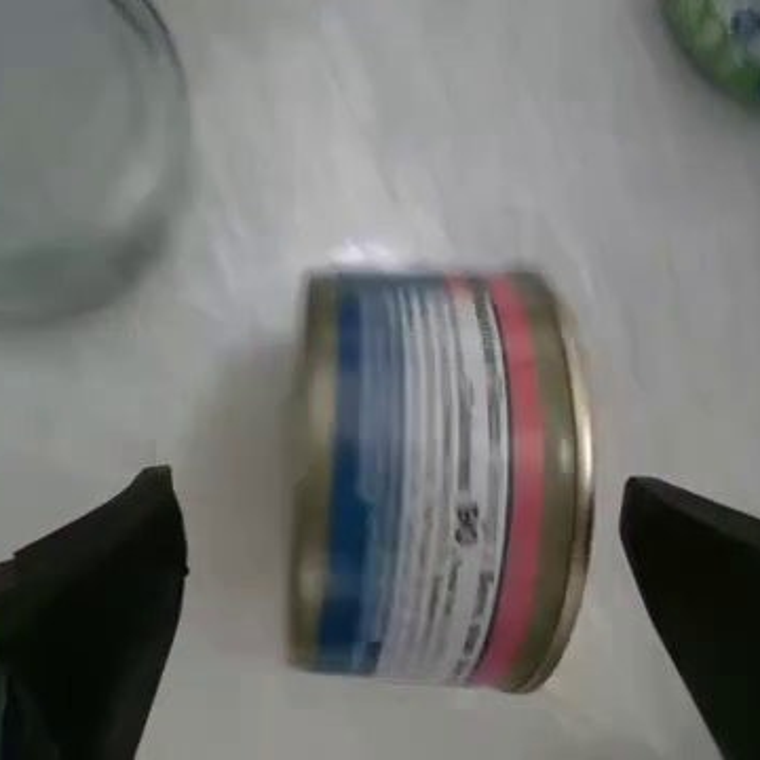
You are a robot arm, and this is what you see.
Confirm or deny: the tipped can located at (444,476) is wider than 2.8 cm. Yes.
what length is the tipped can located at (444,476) Around 7.5 cm.
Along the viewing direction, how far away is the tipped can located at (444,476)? Around 11.1 cm.
